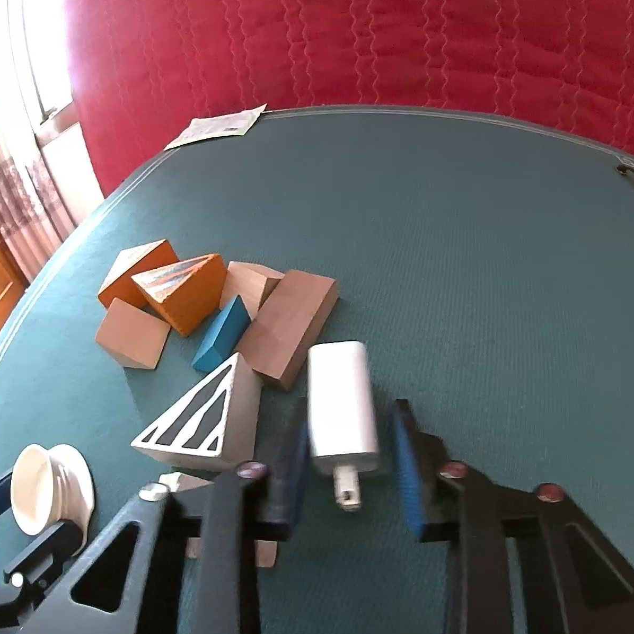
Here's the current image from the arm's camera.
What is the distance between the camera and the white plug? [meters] 0.102
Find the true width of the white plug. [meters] 0.021
